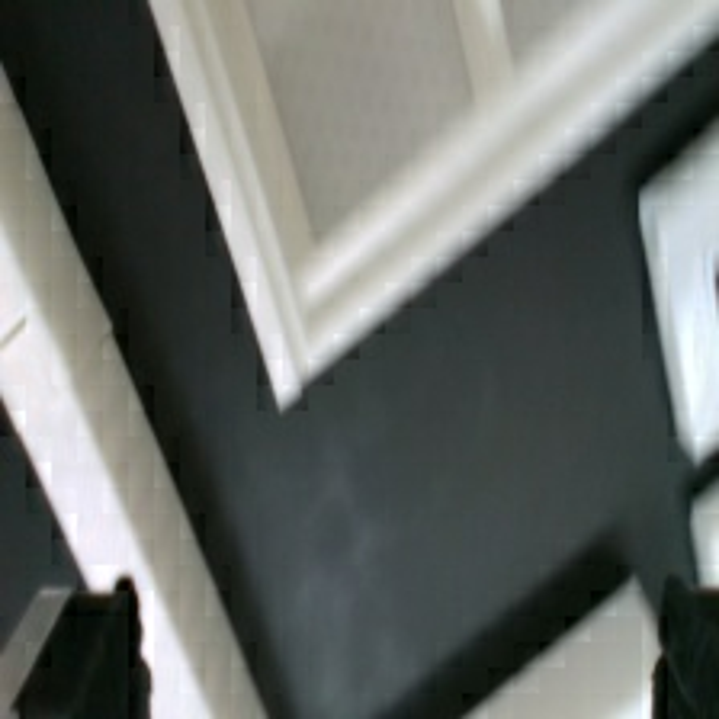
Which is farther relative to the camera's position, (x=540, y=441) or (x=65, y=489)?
(x=540, y=441)

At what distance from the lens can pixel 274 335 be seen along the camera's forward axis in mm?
126

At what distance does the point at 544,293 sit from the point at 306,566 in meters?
0.110

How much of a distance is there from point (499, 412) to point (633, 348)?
52 millimetres

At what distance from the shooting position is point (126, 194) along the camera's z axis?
0.582 feet

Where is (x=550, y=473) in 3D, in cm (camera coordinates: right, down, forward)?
(7.3, 2.7, 20.0)

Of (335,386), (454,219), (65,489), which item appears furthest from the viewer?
(335,386)

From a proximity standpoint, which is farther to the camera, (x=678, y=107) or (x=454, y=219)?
(x=678, y=107)

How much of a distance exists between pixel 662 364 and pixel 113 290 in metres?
0.204

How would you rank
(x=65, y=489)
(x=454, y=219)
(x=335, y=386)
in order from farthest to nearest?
(x=335, y=386)
(x=65, y=489)
(x=454, y=219)

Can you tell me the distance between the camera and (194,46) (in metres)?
0.114

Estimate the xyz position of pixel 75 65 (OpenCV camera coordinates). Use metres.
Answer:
(-0.096, -0.054, 0.170)

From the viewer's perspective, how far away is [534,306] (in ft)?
0.618

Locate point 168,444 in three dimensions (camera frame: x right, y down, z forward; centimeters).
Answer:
(-7.5, 2.0, 19.5)

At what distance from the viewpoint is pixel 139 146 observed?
175 millimetres

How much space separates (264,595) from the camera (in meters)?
0.207

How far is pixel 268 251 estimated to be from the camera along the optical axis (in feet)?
0.405

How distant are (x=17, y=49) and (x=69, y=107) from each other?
0.061 ft

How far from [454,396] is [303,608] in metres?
0.079

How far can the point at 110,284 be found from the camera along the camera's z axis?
18.3cm

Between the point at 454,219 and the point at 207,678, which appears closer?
the point at 454,219

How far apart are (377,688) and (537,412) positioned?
93mm

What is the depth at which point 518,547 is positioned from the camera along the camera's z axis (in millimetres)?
205
